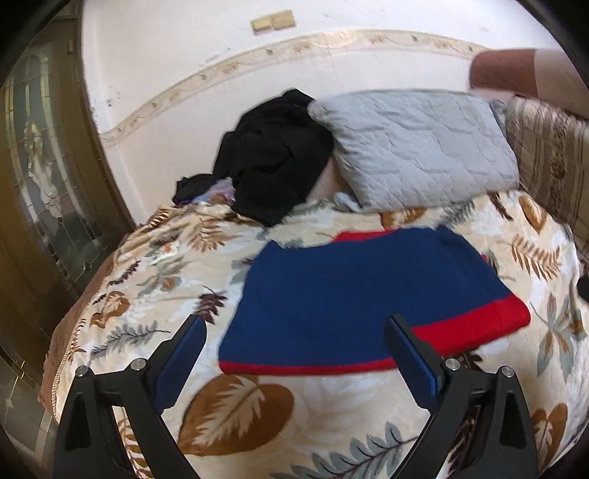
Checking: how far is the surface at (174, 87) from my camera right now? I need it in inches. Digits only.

28

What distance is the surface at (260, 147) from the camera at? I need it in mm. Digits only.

611

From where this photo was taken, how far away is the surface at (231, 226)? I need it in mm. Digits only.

599

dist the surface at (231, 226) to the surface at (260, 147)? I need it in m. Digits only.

0.25

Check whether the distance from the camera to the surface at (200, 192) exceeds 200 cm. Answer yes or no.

no

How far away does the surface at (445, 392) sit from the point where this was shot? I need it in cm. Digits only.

5

